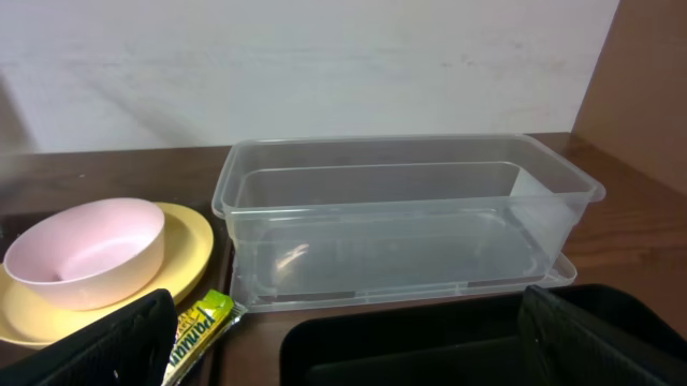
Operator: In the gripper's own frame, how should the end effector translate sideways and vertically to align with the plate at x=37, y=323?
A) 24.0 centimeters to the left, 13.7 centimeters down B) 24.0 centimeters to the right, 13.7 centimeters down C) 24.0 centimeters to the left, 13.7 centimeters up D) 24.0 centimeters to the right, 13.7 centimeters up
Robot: A
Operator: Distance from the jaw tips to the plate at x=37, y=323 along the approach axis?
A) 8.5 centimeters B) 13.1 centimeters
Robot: B
